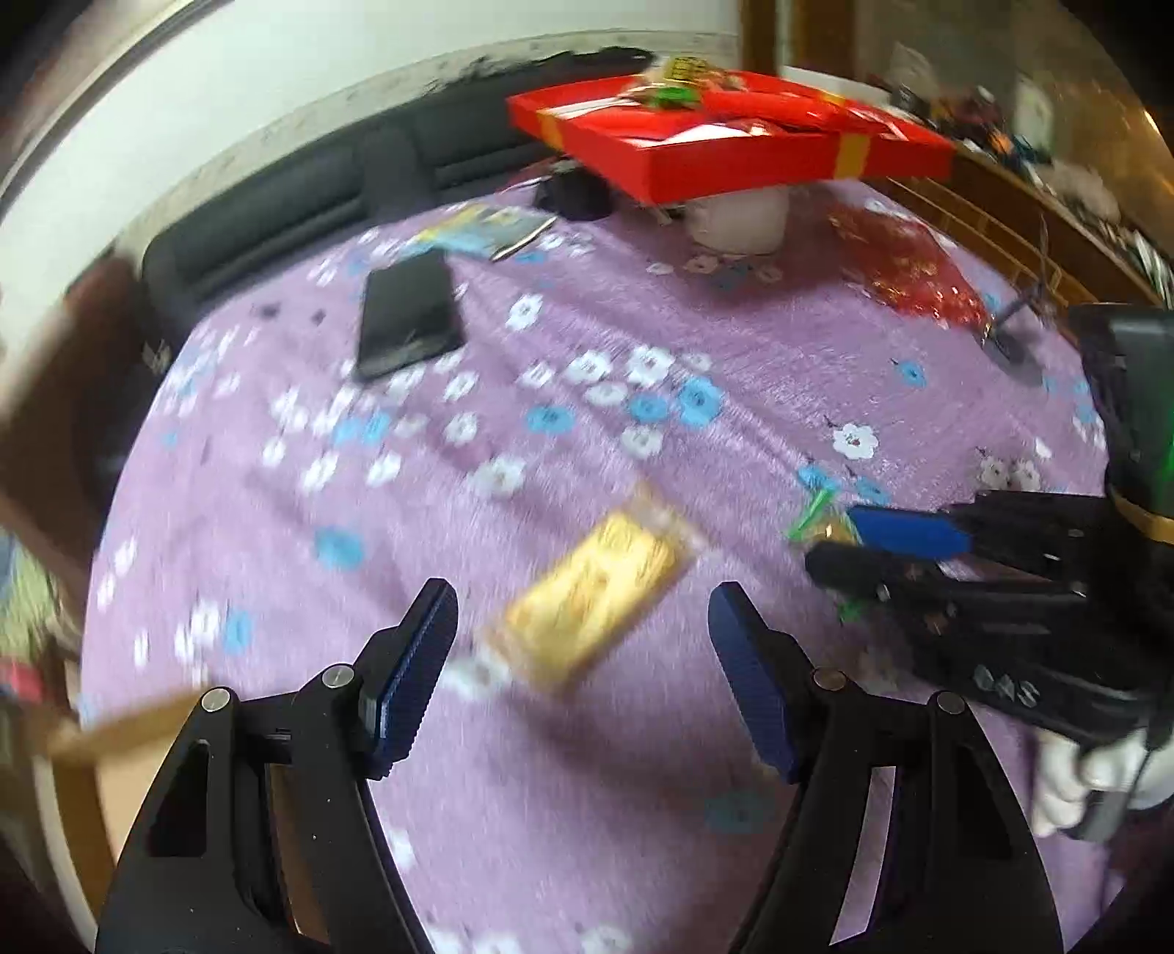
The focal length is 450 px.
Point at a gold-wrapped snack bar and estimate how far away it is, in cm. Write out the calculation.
Pixel: (594, 594)
Endpoints: (557, 560), (625, 634)
Apparent size = √((625 − 557)² + (634 − 560)²) = 100 px
Actual size ≈ 3.9 cm
Distance = focal length × actual size ÷ apparent size = 450 × 3.9 ÷ 100 = 17.6 cm
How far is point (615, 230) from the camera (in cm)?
34.6
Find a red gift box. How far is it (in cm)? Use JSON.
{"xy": [734, 140], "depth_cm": 15.3}
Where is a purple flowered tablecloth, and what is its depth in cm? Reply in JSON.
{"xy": [587, 351], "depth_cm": 24.6}
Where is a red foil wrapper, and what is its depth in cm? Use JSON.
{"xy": [910, 270], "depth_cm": 27.3}
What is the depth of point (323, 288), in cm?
36.1
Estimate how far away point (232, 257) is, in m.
0.890
